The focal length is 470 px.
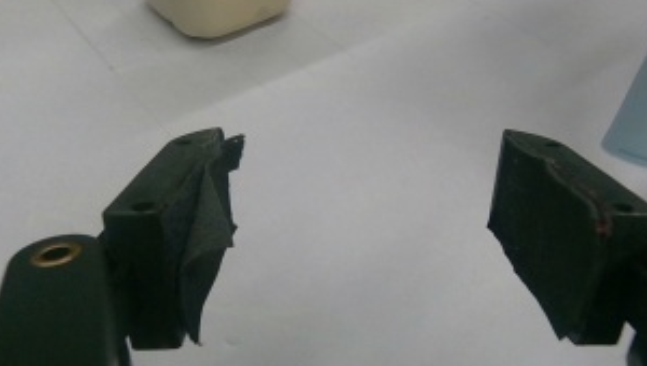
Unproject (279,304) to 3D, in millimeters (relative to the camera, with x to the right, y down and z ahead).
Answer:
(-17, 47, 181)

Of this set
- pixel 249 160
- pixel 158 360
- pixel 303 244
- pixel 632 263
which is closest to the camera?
pixel 632 263

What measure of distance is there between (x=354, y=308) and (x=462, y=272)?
0.05 m

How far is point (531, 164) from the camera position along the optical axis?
9.4cm

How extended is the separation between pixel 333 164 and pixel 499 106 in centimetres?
10.8

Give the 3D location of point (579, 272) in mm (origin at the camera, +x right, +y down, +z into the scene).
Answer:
(45, 16, 81)

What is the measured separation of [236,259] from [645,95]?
0.597 ft

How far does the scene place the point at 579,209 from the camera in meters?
0.08

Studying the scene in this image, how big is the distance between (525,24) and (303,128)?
0.19m

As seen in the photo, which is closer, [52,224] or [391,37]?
[52,224]

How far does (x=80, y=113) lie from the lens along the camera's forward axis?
245 millimetres

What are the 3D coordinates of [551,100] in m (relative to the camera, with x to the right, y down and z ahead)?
(0.134, -0.049, 0.273)

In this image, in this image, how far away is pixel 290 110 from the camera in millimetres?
254

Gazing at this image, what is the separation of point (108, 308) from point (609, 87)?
12.26 inches

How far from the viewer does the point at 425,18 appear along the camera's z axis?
0.32 meters

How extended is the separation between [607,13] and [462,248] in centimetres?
25.9

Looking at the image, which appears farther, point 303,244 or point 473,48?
point 473,48

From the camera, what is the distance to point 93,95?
0.834 feet

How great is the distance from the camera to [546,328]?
7.08 inches

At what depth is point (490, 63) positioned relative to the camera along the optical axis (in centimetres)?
29.3

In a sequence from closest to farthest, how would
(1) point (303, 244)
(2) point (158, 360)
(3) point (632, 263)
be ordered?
(3) point (632, 263)
(2) point (158, 360)
(1) point (303, 244)

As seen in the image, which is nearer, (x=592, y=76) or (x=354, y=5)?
(x=592, y=76)

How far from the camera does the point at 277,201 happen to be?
21.4 centimetres
